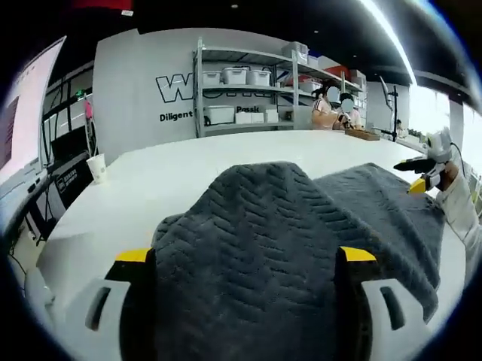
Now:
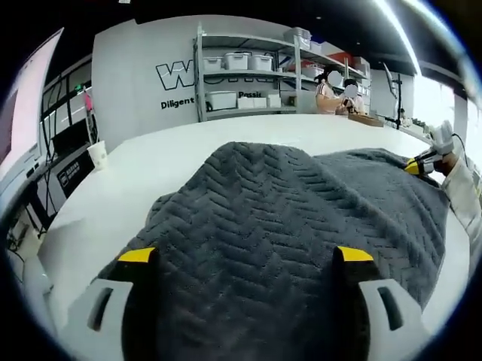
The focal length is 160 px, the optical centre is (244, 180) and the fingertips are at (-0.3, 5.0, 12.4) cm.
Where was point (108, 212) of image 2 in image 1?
[110, 227]
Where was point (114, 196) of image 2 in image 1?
[114, 211]
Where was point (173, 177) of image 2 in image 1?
[175, 193]
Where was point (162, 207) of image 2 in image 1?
[169, 230]
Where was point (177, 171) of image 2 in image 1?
[177, 186]
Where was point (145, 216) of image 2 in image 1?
[151, 235]
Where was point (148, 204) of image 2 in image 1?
[150, 221]
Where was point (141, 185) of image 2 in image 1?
[142, 200]
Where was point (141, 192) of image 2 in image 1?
[141, 206]
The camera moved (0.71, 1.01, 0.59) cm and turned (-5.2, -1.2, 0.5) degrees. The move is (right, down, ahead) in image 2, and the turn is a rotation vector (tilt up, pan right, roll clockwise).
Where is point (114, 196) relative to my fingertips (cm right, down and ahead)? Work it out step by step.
Same point in image 1: (114, 211)
Lens distortion: too large to triangulate
Depth ≈ 22.6 cm
Right of the camera ≈ -24.5 cm
Down from the camera ≈ 3.0 cm
Offset = (right, down, depth) − fingertips = (-24.5, 3.0, 22.6) − (-0.3, 5.0, 12.4) = (-24.2, -2.0, 10.2) cm
Between the fingers? no
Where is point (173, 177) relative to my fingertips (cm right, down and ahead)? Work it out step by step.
Same point in image 1: (175, 193)
Lens distortion: small
Corrected for the turn = (175, 193) rotated by (5.2, 1.2, -0.5) degrees = (179, 179)
Shift in x = 179 − 173 = 6 px, too small to triangulate
Depth ≈ 27.9 cm
Right of the camera ≈ -13.2 cm
Down from the camera ≈ -0.6 cm
Offset = (right, down, depth) − fingertips = (-13.2, -0.6, 27.9) − (-0.3, 5.0, 12.4) = (-12.9, -5.6, 15.5) cm
Between the fingers? no
